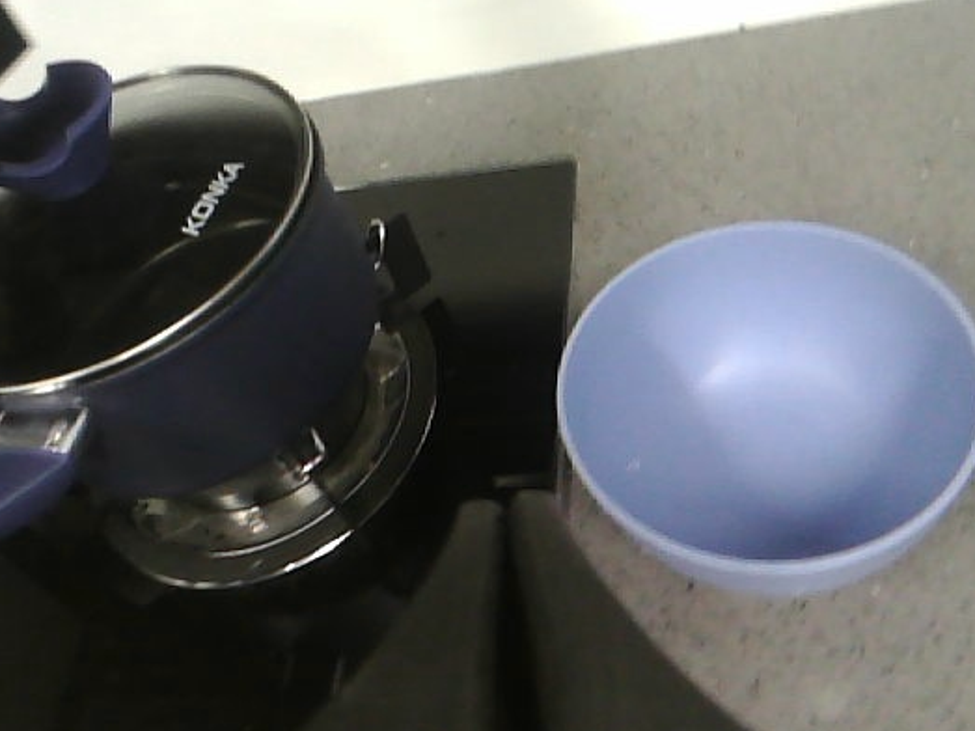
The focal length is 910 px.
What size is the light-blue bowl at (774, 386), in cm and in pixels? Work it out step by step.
Real size ~ 15.1 cm
Edge pixels: (633, 265), (922, 535)
Size in pixels = sqrt((922 - 633)**2 + (535 - 265)**2) = 396 px
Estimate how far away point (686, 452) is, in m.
0.38
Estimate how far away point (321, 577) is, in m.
0.40
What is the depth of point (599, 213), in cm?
50.6
